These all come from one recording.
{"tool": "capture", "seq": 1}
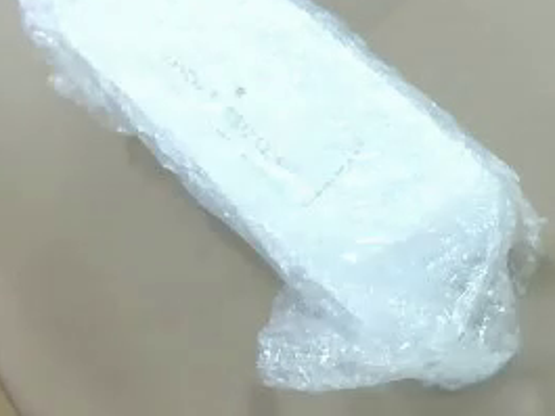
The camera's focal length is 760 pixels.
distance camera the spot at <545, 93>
9.5 inches.
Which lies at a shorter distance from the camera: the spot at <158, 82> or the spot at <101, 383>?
The spot at <158, 82>.
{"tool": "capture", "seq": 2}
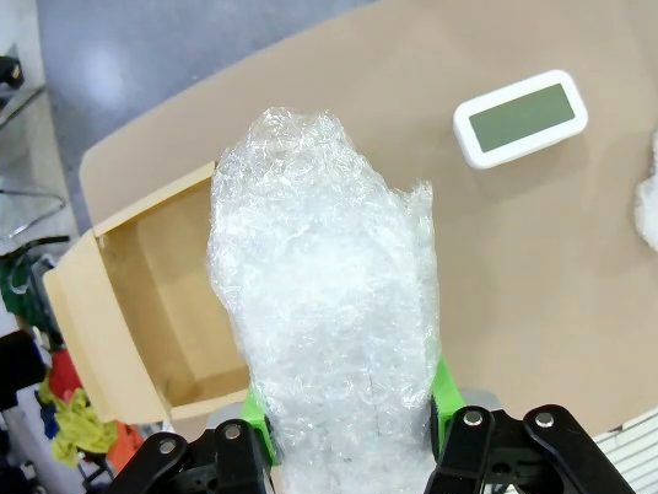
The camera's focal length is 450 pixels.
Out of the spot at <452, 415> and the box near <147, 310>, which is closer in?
The spot at <452, 415>.
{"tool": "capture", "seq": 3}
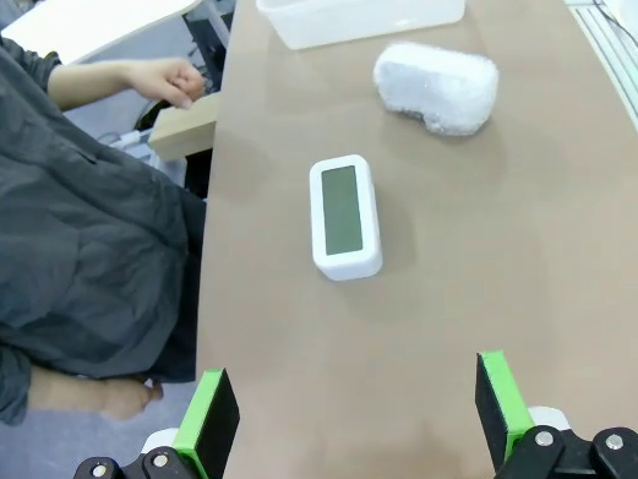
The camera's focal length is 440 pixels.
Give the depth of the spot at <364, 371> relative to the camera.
17.8 inches.
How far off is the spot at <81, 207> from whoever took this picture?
20.1 inches.
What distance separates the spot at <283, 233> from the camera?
21.6 inches.
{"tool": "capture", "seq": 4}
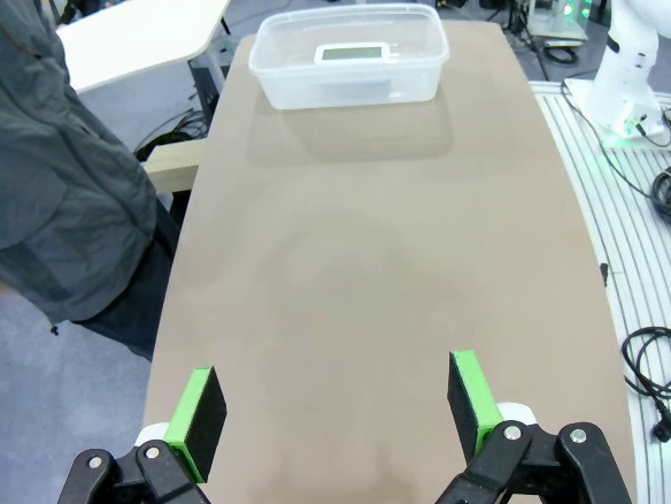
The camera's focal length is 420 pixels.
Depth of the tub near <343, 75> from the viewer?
24.6 inches.
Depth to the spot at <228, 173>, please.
25.7 inches.
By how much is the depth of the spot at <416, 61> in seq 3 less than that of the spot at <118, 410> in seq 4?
36.4 inches.
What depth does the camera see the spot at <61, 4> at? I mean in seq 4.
118.9 inches.
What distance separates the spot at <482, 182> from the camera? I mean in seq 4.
23.0 inches.
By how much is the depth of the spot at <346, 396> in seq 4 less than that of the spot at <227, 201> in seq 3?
5.5 inches.
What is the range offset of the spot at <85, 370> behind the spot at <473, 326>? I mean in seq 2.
2.9 inches.
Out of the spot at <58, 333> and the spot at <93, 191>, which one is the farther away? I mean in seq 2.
The spot at <58, 333>.
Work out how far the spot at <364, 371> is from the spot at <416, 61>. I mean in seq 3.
14.4 inches.
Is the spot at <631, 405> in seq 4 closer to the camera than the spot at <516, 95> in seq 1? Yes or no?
No.
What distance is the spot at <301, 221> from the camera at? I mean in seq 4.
23.0 inches.
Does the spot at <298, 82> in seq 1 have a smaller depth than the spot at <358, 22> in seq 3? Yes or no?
Yes.
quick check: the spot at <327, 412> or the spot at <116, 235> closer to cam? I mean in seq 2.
The spot at <327, 412>.
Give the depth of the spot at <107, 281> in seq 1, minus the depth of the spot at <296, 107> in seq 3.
-14.1 inches.
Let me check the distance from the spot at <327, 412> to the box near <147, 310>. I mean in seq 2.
18.6 inches.
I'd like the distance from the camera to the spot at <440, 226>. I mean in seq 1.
6.6 inches.
